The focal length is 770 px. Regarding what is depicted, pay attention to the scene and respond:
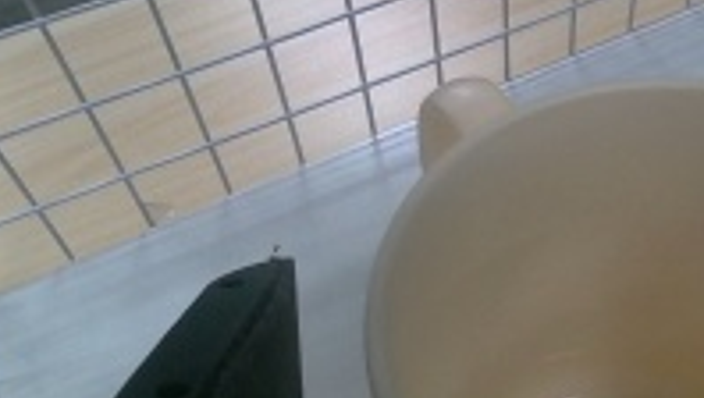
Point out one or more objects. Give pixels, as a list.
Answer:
- mug [609,374]

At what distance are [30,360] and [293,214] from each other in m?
0.085

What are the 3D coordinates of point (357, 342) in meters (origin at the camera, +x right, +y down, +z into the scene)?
(0.002, 0.039, 0.206)

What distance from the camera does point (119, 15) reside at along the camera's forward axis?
1.186 feet

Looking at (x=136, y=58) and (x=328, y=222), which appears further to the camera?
(x=136, y=58)

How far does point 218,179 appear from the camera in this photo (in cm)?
27.3

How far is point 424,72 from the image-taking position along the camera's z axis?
290 millimetres

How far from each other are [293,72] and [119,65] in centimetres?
7.8

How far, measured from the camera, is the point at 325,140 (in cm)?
27.5

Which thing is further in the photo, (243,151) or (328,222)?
(243,151)

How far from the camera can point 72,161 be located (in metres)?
0.298

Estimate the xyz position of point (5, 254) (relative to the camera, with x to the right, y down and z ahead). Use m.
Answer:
(-0.114, 0.019, 0.266)

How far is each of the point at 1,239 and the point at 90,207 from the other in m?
0.030

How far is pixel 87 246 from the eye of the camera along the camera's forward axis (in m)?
0.262

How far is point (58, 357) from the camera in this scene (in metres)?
0.219

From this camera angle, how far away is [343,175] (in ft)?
0.827

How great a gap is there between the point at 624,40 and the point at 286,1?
148 mm

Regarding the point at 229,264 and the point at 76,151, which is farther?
the point at 76,151
